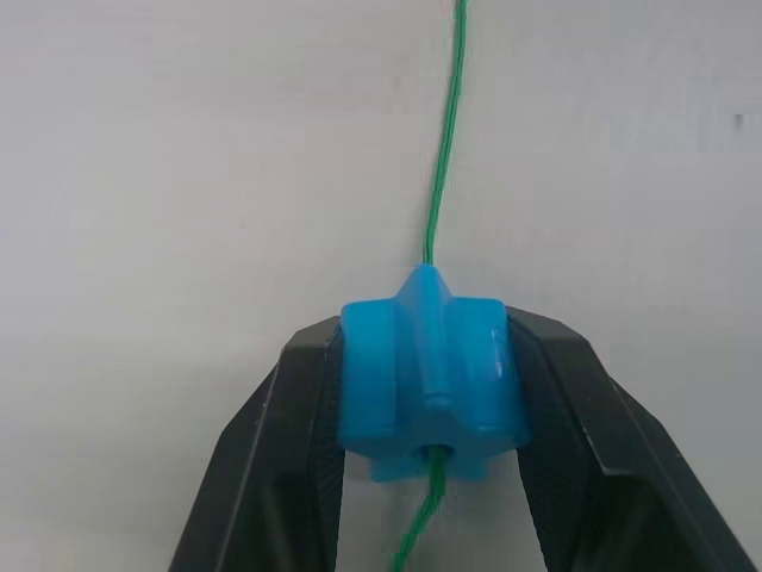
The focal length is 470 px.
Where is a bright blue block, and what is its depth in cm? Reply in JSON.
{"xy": [430, 370], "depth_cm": 7.2}
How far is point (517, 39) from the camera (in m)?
0.130
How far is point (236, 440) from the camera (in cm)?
6.4
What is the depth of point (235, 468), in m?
0.060
